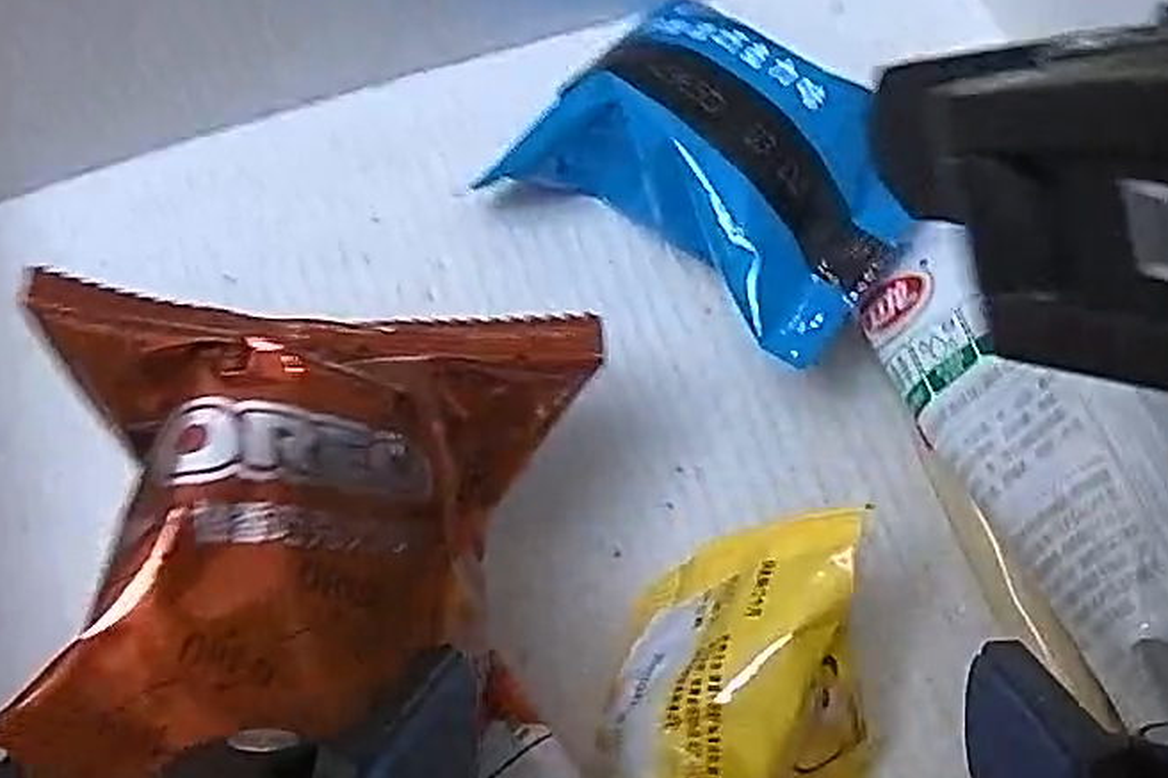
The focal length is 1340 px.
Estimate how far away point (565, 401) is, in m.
0.197
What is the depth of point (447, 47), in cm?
26.6
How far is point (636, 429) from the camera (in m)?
0.245
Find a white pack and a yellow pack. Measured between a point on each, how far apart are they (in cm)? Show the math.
White pack: pixel (1117, 499), depth ≈ 20.0 cm
Yellow pack: pixel (732, 730), depth ≈ 18.1 cm
Difference across the image ≈ 6.7 cm
Depth difference = 20.0 - 18.1 = 1.9 cm
Total distance = √(difference across the image² + depth difference²) = √(6.7² + 1.9²) = 7.0 cm
